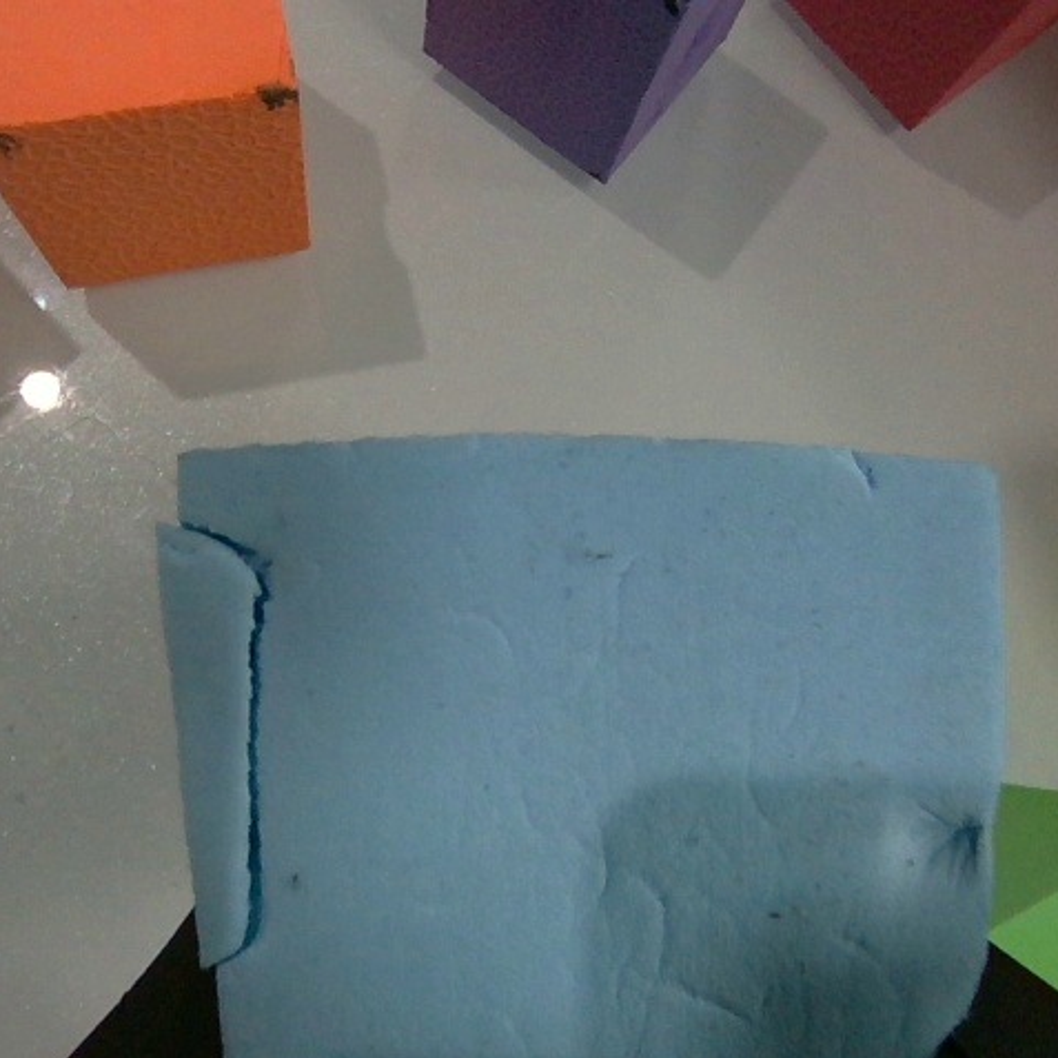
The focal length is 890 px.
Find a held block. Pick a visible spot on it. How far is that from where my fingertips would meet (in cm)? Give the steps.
Where the fingertips would meet: pixel (501, 731), depth ≈ 10.2 cm
Held block: pixel (602, 733), depth ≈ 6.0 cm
Forward = object depth - fingertip depth = 6.0 - 10.2 = -4.2 cm
Right of the fingertips ≈ 0.3 cm
Down from the fingertips ≈ -0.9 cm
Straight-line distance = sqrt(forward^2 + right^2 + down^2) = sqrt((-4.2)^2 + 0.3^2 + (-0.9)^2) = 4.3 cm
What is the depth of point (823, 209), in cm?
23.5
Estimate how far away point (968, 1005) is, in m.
0.064
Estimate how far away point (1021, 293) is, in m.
0.236
